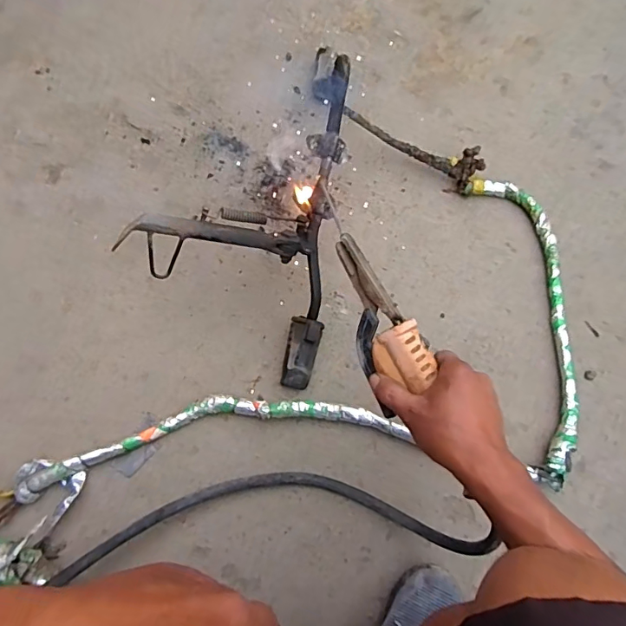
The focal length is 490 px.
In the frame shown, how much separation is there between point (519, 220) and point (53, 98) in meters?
0.739

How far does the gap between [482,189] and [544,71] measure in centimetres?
26.1

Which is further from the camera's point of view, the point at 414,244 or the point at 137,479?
the point at 414,244

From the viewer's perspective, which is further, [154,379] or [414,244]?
[414,244]

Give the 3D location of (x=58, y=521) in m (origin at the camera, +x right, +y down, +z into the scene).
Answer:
(-0.304, 0.249, 0.580)

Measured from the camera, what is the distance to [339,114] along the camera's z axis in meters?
0.657

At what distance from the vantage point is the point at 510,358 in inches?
26.46

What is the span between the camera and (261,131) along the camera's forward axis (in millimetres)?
752

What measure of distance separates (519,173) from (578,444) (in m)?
0.401

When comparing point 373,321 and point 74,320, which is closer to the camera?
point 373,321

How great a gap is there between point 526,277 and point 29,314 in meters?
0.704

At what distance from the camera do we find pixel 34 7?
2.627 ft

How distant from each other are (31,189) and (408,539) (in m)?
0.719

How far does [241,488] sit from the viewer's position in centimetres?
59.8

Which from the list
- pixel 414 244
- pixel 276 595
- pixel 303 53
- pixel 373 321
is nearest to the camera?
pixel 373 321

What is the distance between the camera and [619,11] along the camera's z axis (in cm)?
82.9

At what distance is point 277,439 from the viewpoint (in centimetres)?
63.1

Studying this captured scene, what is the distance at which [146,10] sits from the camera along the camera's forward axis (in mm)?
798

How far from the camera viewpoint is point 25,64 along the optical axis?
771 mm

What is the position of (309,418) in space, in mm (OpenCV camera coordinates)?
(-5, 138, 636)

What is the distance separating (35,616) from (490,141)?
0.796 metres

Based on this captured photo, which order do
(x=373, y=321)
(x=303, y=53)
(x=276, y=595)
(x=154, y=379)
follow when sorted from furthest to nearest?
(x=303, y=53)
(x=154, y=379)
(x=276, y=595)
(x=373, y=321)

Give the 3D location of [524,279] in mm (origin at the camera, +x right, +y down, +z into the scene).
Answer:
(307, -48, 704)
